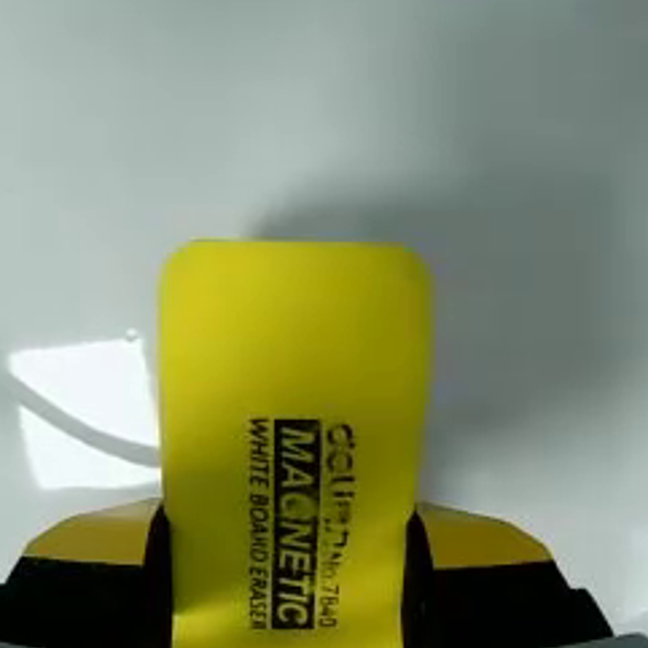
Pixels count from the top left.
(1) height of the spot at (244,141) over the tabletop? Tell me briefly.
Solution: The spot at (244,141) is 0.0 centimetres above the tabletop.
